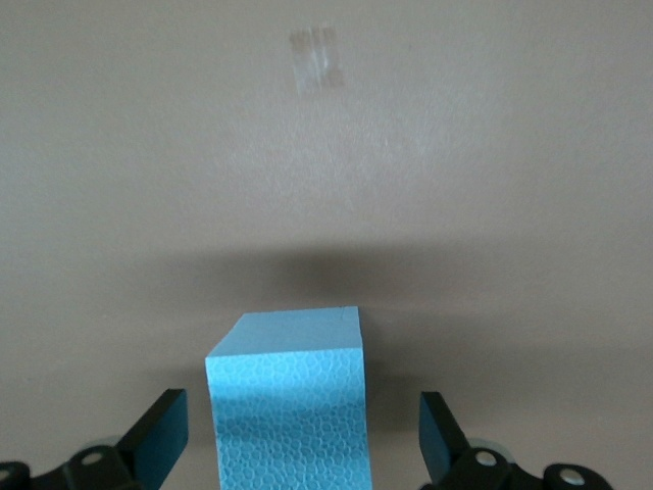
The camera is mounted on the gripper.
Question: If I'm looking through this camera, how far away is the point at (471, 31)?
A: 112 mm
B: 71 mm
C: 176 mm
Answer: C

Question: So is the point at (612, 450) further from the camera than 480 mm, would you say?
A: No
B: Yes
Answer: A

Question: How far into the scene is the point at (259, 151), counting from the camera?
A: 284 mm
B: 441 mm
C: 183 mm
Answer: C

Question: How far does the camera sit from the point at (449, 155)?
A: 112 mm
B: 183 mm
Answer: B

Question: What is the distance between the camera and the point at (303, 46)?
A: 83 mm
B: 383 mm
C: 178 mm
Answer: C

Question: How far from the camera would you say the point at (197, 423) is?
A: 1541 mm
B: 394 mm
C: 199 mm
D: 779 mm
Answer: C

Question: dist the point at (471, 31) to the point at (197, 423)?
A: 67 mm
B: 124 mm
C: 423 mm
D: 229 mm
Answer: D

